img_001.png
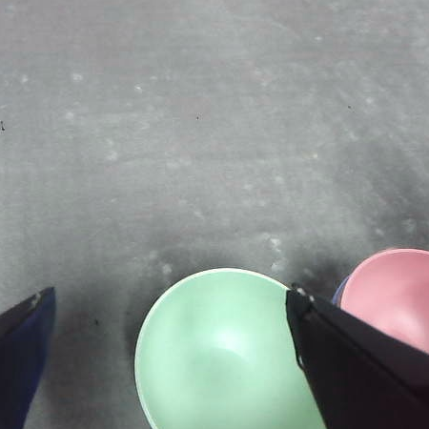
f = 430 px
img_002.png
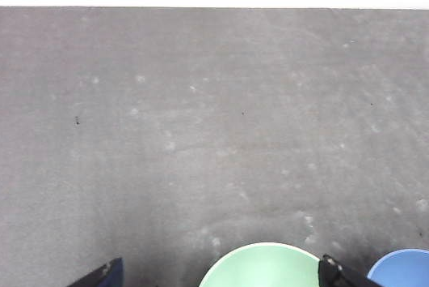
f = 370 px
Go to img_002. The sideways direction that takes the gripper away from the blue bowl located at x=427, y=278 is left.
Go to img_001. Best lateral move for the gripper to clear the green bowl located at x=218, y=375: left.
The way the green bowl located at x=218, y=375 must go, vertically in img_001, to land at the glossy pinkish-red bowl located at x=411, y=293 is up.
